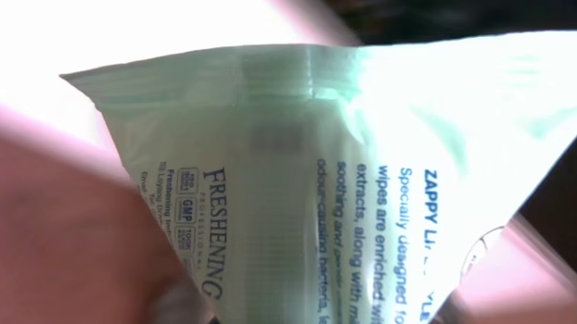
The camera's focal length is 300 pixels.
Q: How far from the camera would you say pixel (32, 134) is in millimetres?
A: 421
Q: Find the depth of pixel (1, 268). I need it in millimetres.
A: 337
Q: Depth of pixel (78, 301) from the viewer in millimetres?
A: 368
